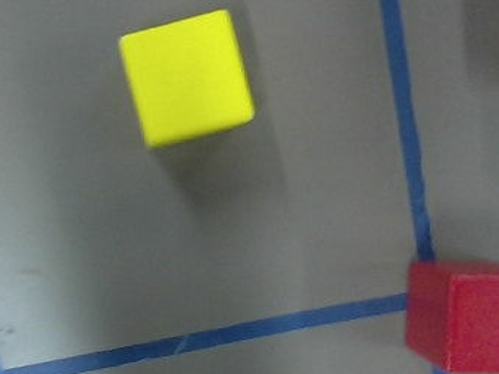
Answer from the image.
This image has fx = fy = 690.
A gripper closing on the yellow block at (x=183, y=65) needs an opening of about 2.0 inches.
The red block at (x=477, y=315) and the yellow block at (x=183, y=65) sit about 7.2 inches from each other.
Seen from the camera, the red block at (x=477, y=315) lies at a depth of 12.9 inches.
